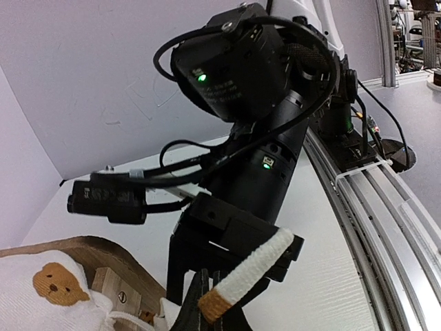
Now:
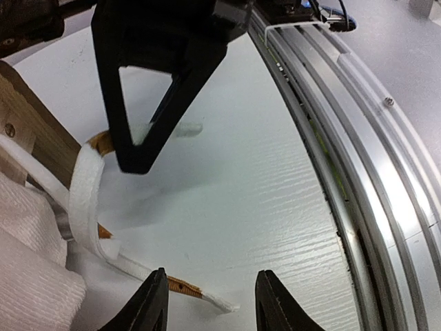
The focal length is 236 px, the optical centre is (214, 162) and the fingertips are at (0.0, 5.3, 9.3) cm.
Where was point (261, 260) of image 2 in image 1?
out of view
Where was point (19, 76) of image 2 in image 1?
[131, 255]
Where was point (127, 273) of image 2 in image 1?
out of view
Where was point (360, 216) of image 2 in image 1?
out of view
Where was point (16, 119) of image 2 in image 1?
[126, 286]
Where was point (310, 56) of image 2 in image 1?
[375, 207]
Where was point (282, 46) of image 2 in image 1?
[350, 195]
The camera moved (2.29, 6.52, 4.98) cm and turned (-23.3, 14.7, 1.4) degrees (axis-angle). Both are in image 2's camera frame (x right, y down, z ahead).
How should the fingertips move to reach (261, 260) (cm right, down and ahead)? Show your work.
Match in image 1: out of view, so can't triangulate
Estimated depth ≈ 15.1 cm
Right of the camera ≈ 3.3 cm
Down from the camera ≈ 6.8 cm
Offset = (right, down, depth) - fingertips = (3.3, 6.8, 15.1) - (0.0, 5.3, 9.3) = (3.3, 1.5, 5.8) cm
Between the fingers? no
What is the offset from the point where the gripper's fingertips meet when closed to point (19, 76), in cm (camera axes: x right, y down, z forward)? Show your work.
Match in image 1: (131, 255)
Lens distortion: too large to triangulate
Estimated depth ≈ 11.3 cm
Right of the camera ≈ -13.1 cm
Down from the camera ≈ -5.7 cm
Offset = (right, down, depth) - fingertips = (-13.1, -5.7, 11.3) - (0.0, 5.3, 9.3) = (-13.1, -11.0, 2.0) cm
Between the fingers? no
